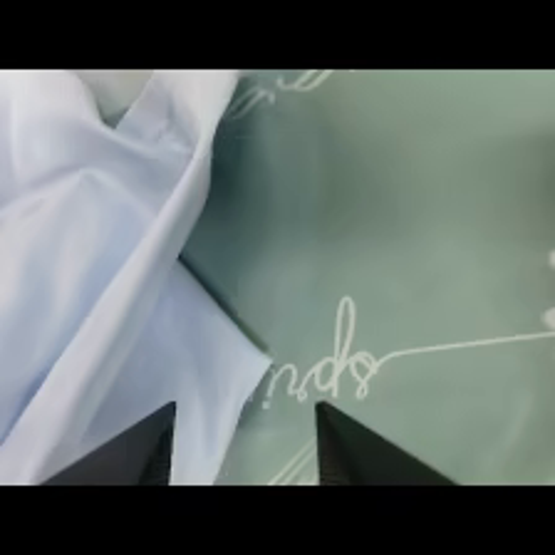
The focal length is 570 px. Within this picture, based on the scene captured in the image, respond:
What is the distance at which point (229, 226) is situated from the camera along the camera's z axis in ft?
0.861

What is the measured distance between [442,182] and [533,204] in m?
0.032

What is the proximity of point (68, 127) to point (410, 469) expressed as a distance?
0.233 m

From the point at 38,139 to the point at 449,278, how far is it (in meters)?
0.214

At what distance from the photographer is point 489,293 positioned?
21.5 centimetres

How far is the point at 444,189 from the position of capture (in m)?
0.213

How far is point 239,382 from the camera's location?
0.903 ft

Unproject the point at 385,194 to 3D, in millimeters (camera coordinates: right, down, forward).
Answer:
(57, -45, 224)

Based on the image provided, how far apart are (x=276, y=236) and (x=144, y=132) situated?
0.082 meters

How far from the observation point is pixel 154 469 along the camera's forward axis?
16.2 cm

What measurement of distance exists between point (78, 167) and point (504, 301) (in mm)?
207

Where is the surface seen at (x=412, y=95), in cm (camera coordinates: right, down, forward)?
(6.3, -7.8, 20.9)

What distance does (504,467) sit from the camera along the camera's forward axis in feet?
0.752

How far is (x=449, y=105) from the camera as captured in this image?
204 millimetres

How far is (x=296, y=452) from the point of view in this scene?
276 millimetres

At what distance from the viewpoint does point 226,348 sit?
275mm

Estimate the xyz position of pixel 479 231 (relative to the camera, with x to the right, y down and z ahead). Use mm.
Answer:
(88, -28, 211)

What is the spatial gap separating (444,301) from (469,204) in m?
0.038
